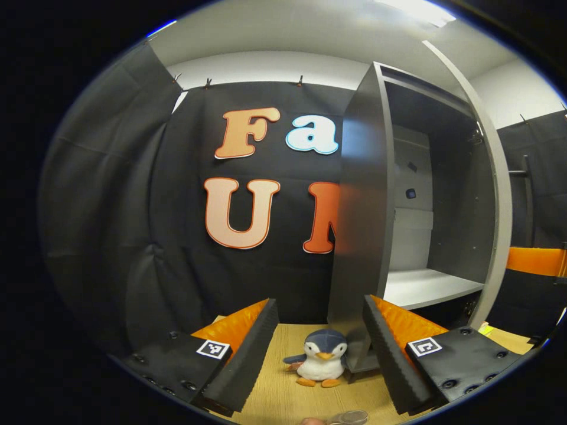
What's the camera's distance to the spot at (304, 268)?
68.7 centimetres
Please estimate how far the spot at (304, 268) lies from the spot at (410, 269).
39.7 centimetres
Farther one, the spot at (410, 269) or the spot at (189, 98)?
the spot at (189, 98)
Distance, the spot at (189, 98) to the spot at (263, 329)?
119.6 centimetres
Please determine whether the spot at (295, 144) is closer to the camera than the spot at (263, 329). Reply YES or NO.
NO
